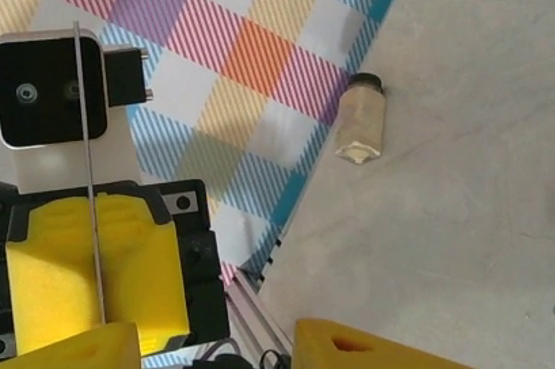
**Question:** Is the card at (87, 159) right of the gripper or left of it? Reply in plain English.
**Answer:** From what I can see, left.

**Question:** How far off is the card at (87, 159) from whoever took this picture? Use meters. Reply in plain English.
**Answer:** I'd say 0.199 meters.

